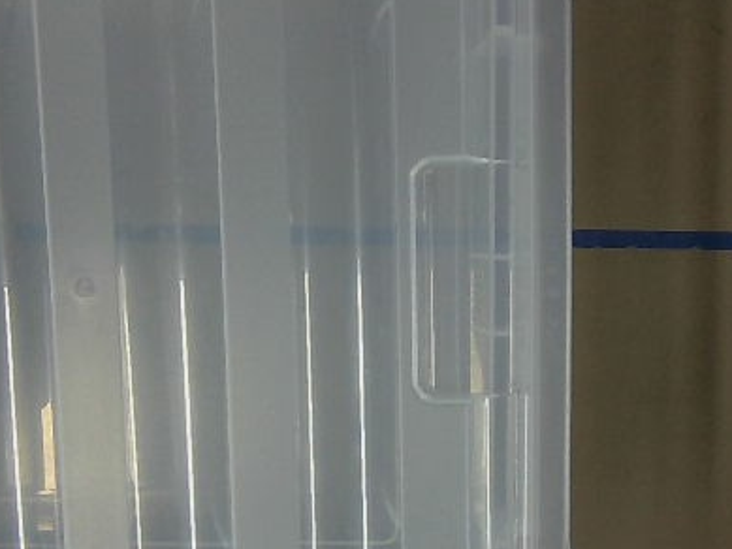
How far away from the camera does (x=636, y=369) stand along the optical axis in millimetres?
479

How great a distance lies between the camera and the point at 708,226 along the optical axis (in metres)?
0.473

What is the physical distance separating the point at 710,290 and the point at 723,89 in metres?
0.110

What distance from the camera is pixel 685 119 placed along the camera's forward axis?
0.470 m

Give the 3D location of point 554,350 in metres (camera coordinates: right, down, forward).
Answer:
(0.068, 0.028, 0.313)

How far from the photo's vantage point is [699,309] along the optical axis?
475 millimetres

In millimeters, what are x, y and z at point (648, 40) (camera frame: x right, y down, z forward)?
(152, -126, 469)

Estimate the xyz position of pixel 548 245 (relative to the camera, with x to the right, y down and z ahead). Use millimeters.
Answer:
(67, -11, 317)

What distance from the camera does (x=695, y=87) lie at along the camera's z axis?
46.9 cm

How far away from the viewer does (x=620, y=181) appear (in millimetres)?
474

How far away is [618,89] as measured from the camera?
1.546 feet

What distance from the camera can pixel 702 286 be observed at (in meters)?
0.474

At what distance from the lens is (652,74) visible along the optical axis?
0.470 meters
